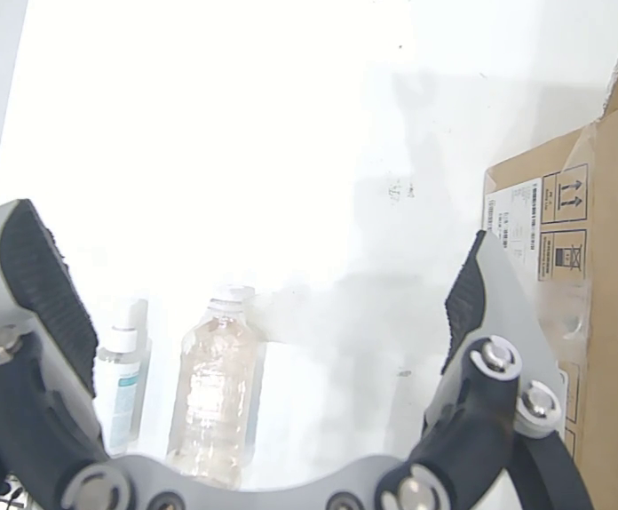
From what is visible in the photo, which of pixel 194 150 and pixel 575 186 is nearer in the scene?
pixel 575 186

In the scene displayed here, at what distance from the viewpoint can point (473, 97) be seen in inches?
16.00

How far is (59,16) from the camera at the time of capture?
397mm

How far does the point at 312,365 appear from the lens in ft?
1.333

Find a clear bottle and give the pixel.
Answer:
(213,400)

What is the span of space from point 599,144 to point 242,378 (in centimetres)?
31.2

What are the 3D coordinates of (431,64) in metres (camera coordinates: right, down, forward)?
(0.119, -0.183, 0.406)

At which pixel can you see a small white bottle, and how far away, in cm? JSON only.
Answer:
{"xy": [121, 381], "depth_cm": 37.2}

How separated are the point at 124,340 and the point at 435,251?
0.297m

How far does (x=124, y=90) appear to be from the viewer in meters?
0.400

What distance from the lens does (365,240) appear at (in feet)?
1.332

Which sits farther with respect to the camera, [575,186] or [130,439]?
[130,439]

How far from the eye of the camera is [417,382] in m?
0.408

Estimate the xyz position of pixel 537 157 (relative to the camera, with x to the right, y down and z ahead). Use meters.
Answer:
(0.163, -0.070, 0.313)

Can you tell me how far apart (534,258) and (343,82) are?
0.229 meters

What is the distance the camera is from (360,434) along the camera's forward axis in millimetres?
408

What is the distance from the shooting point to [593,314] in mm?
245

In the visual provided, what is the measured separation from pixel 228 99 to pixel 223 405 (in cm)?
28.5

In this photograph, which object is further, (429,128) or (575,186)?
(429,128)
